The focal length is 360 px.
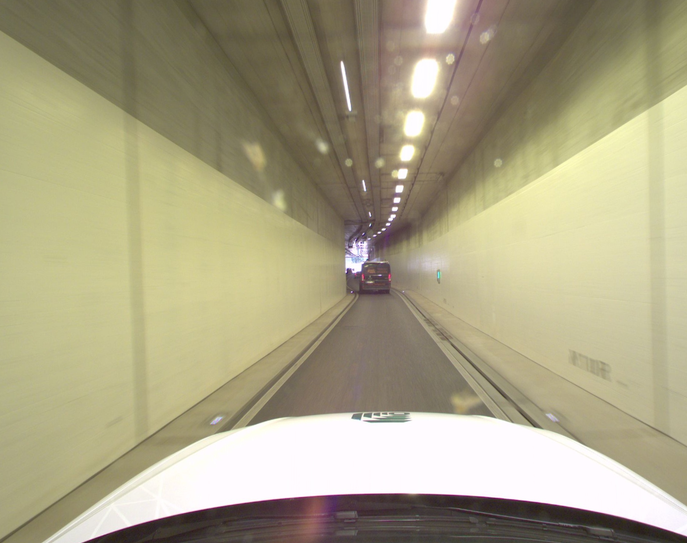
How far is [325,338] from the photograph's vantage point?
890cm

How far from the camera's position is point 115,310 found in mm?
3241

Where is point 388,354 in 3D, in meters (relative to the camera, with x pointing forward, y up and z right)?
(6.93, -1.62, 0.91)

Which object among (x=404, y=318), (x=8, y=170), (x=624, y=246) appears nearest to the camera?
(x=8, y=170)

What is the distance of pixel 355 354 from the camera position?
6.96 m

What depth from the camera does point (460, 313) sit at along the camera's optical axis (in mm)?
11319

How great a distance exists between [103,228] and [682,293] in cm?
489

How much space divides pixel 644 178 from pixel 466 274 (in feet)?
23.8

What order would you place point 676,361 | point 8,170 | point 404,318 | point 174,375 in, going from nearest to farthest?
1. point 8,170
2. point 676,361
3. point 174,375
4. point 404,318

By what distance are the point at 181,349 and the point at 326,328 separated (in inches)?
256

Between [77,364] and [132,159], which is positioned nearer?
[77,364]

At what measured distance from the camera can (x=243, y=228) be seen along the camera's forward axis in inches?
247

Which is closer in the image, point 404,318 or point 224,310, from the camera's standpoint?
point 224,310

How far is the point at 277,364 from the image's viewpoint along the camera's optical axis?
6292 mm

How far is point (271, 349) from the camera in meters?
7.51

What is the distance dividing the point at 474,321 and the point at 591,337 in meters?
5.56

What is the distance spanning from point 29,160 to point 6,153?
0.16m

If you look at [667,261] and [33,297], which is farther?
[667,261]

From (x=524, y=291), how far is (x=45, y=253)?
632 cm

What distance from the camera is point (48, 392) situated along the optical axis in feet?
8.52

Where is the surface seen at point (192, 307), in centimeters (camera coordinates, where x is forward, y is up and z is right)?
(449, -43, -180)

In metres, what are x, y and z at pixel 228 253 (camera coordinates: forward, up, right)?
(5.62, 0.27, -1.71)

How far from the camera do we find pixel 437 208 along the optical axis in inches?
601
